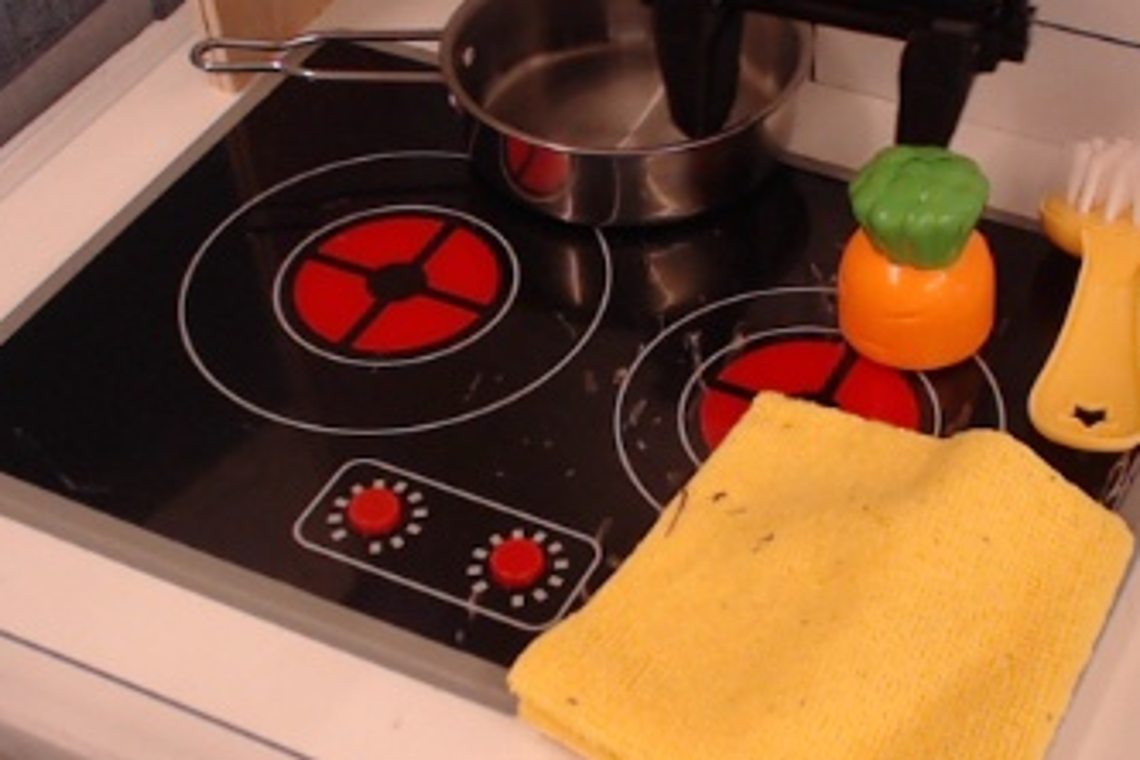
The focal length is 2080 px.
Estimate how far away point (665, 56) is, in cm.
51.4
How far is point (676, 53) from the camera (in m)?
0.512
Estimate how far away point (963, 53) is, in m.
0.487
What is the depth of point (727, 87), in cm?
54.0
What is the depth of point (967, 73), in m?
0.492
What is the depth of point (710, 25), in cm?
50.8
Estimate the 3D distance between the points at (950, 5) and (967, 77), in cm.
1.7
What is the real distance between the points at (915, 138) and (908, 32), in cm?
2.8
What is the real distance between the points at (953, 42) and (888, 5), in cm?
2.0
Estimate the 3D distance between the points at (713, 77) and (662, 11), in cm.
2.6
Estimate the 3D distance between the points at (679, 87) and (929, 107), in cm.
6.4
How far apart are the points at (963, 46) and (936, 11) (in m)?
0.012
